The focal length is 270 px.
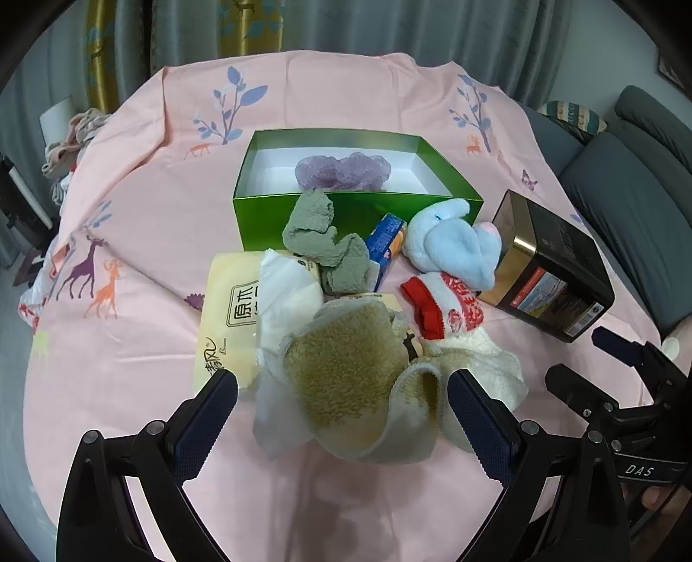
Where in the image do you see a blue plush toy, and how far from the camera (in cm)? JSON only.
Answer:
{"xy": [454, 244], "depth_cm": 22.2}

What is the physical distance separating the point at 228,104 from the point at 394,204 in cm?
46.6

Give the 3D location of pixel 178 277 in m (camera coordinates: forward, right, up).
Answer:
(0.247, -0.177, 0.019)

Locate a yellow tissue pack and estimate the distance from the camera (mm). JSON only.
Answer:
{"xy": [229, 315], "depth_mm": 167}

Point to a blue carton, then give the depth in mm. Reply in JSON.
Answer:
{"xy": [384, 241], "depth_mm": 235}

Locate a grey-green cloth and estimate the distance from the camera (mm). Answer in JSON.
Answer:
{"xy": [322, 240], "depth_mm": 199}

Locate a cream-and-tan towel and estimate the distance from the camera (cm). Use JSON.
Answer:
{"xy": [350, 381], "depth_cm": 12.6}

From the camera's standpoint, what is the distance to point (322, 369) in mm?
130

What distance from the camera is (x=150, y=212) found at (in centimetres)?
30.4

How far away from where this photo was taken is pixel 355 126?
500mm

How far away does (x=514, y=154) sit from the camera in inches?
20.16

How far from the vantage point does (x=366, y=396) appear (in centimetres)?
12.2

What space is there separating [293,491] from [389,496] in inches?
2.63

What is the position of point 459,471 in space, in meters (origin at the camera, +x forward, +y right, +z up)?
(0.158, 0.090, -0.136)

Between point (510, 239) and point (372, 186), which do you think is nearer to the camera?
point (510, 239)

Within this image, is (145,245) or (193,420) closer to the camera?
(193,420)

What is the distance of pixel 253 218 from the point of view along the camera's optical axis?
24.0 cm

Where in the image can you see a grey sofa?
(626,182)

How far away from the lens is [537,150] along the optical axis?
53.5cm

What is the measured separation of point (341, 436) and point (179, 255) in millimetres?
265

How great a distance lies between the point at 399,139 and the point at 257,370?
16.28 inches

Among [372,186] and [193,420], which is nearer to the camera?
[193,420]

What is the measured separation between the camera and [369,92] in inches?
18.54
